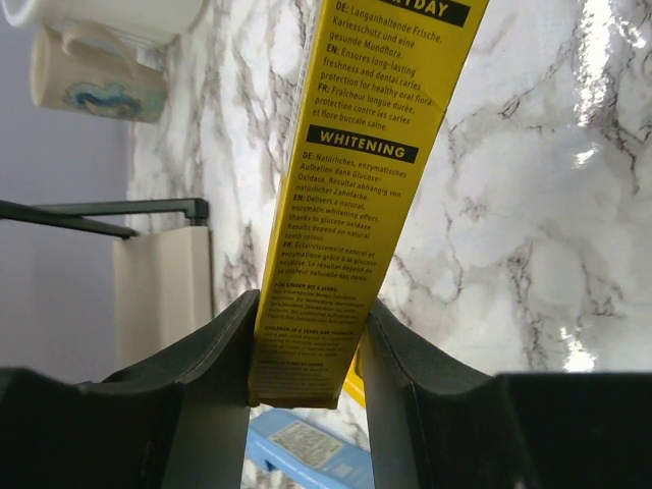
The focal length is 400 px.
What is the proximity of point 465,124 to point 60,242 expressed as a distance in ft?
1.965

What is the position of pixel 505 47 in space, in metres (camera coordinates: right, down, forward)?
(0.104, -0.119, 0.233)

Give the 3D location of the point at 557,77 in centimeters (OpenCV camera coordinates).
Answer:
(12.4, -9.3, 21.4)

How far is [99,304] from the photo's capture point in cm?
62.6

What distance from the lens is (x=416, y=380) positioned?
0.225 ft

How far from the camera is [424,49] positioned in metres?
0.083

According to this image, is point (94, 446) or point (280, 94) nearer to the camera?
point (94, 446)

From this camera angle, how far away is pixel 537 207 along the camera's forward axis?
0.221 m

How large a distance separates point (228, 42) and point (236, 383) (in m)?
0.435

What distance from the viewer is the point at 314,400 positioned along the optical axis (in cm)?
12.6

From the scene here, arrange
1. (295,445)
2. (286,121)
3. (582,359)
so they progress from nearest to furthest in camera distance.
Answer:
(582,359) < (295,445) < (286,121)

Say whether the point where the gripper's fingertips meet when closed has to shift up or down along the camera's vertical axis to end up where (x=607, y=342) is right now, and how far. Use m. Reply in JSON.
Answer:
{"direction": "down", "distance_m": 0.028}

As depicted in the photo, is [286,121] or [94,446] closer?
[94,446]

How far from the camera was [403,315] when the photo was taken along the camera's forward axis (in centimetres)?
28.2

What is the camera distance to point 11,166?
1.822 feet

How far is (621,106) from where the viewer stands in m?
0.194

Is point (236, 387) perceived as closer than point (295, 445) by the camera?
Yes

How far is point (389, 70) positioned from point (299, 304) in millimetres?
62

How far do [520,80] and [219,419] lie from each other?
236mm

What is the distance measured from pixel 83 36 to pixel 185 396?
529 mm

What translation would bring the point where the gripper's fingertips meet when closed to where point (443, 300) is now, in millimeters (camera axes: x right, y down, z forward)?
(82, 14, 112)

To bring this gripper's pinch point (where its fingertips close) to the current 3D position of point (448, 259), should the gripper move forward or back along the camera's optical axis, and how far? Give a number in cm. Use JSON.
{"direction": "forward", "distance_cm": 10.9}

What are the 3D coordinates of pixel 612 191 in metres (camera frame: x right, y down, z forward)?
(0.142, -0.029, 0.197)

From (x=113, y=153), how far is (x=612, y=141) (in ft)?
2.227

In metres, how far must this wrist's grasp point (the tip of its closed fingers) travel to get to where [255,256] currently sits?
0.262

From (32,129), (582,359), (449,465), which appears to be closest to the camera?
(449,465)

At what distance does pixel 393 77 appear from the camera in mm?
85
